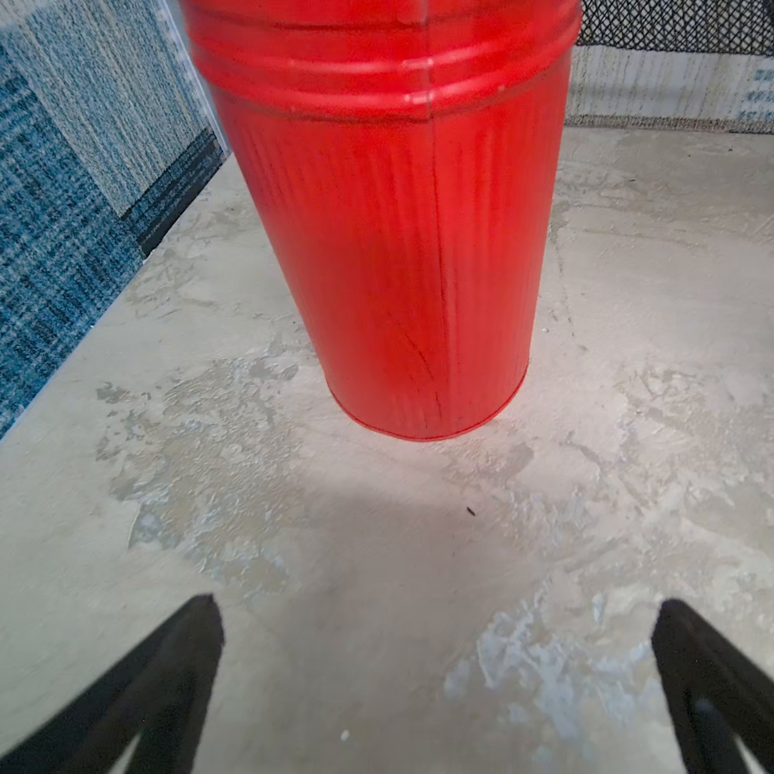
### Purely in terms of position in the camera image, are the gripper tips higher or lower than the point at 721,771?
Higher.

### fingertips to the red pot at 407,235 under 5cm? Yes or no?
No.

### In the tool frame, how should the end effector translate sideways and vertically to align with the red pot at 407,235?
Left 1.2cm, then up 6.7cm.

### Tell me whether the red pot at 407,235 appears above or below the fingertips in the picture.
Above.

